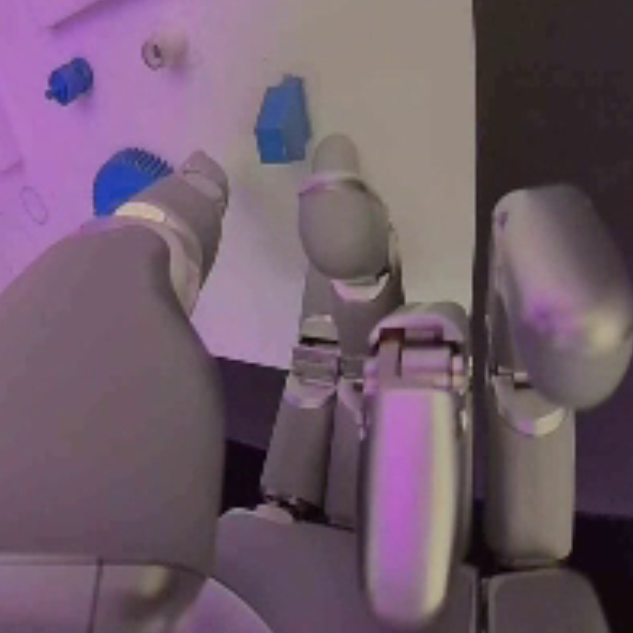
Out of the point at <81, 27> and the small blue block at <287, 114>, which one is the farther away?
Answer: the point at <81, 27>
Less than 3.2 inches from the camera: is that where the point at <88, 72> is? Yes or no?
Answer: no
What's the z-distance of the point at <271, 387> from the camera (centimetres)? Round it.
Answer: around 26 centimetres
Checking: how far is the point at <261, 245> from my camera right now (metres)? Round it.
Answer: around 0.19 metres
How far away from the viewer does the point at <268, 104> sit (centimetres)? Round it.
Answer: around 13 centimetres
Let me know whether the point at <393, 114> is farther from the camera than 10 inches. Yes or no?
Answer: no
